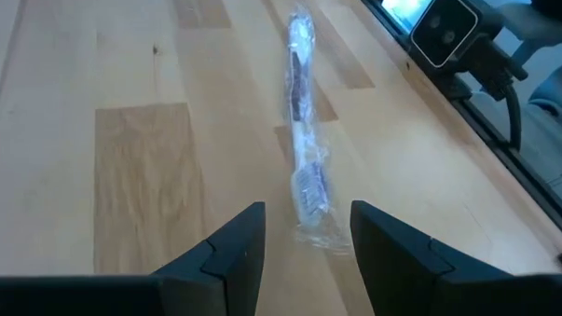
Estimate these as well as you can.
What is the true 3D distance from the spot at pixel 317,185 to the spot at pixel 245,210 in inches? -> 2.5 inches
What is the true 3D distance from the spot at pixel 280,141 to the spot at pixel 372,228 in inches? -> 3.6 inches
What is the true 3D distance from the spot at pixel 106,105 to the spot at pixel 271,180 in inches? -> 3.8 inches
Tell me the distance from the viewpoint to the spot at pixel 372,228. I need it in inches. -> 3.4 inches
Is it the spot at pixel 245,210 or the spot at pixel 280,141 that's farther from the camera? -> the spot at pixel 280,141
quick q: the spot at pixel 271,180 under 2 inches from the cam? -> no
